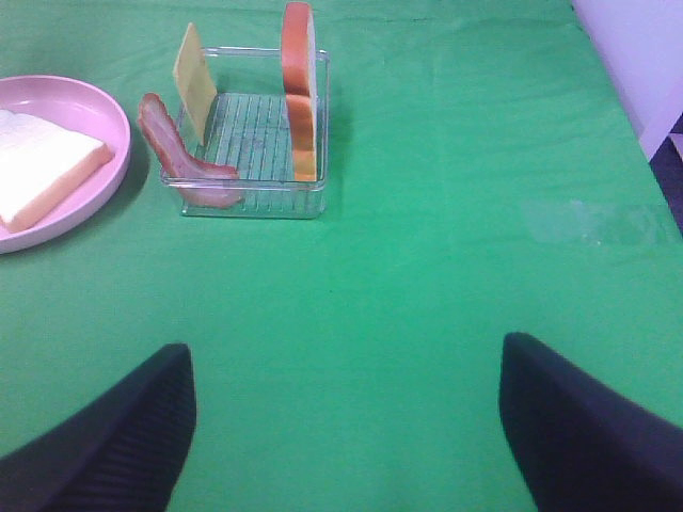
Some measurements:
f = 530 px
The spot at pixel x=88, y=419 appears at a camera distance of 3.3 in.
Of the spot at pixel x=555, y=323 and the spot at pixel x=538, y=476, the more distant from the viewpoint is the spot at pixel x=555, y=323.
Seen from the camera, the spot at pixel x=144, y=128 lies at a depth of 15.9 in.
